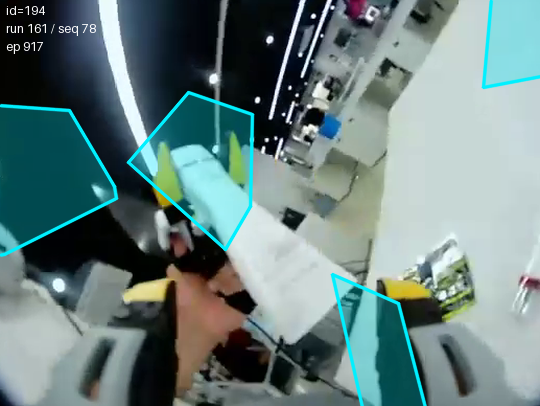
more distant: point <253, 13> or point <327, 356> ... point <253, 13>
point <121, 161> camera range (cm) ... 209
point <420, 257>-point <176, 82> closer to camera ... point <420, 257>
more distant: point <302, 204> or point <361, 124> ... point <302, 204>
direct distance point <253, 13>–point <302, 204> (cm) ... 392
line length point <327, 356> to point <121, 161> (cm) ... 287
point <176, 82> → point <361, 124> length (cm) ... 239
